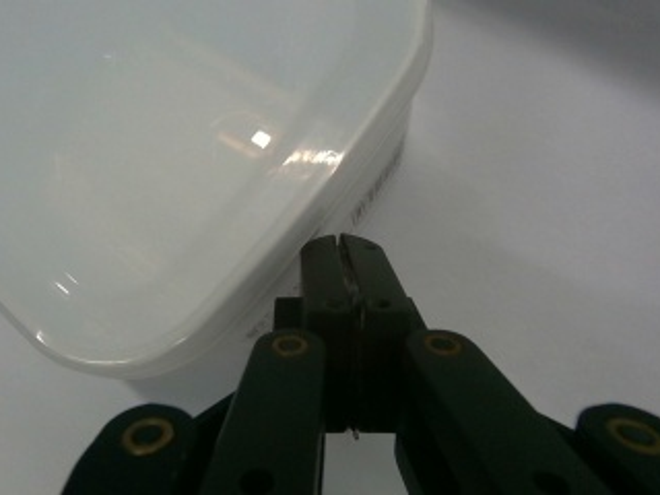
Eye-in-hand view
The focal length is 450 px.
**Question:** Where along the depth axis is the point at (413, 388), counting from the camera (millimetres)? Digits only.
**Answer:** 70

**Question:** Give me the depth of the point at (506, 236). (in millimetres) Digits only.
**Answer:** 143

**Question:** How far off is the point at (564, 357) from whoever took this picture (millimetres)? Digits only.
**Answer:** 133

